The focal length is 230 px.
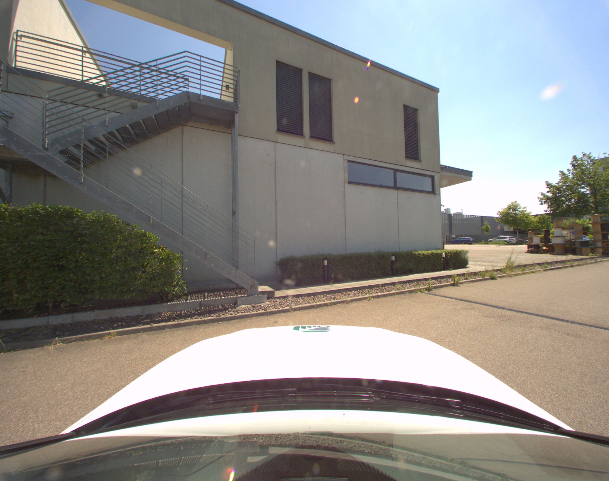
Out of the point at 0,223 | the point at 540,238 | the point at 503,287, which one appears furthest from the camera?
the point at 540,238

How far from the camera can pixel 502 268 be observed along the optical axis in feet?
32.0

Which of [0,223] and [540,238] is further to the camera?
[540,238]

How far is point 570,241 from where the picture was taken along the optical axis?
17.7 m

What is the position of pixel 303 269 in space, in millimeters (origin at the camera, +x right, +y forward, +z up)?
(-154, 7051, -913)

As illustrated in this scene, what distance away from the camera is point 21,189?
210 inches

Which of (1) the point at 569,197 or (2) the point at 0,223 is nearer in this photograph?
(2) the point at 0,223

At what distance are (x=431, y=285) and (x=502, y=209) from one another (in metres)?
41.4

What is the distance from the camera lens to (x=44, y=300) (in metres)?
3.88

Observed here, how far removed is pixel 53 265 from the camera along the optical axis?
3.89 metres

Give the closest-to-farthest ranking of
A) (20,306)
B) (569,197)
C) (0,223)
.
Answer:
(0,223) < (20,306) < (569,197)

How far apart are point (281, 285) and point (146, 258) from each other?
350 cm

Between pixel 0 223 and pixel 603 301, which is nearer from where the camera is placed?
pixel 0 223

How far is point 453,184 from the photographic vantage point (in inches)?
556

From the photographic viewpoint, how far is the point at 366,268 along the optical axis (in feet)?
26.4

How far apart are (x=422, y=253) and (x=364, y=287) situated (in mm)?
4084

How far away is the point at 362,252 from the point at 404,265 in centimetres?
207

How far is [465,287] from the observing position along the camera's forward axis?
23.2ft

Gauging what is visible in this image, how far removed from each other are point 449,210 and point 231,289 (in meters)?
86.0

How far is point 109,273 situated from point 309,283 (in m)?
4.79

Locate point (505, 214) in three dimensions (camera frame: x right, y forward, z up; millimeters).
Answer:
(31224, 36162, 3878)

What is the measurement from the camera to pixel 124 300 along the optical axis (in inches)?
194

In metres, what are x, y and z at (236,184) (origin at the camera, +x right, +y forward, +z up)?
(-2.04, 6.45, 1.54)
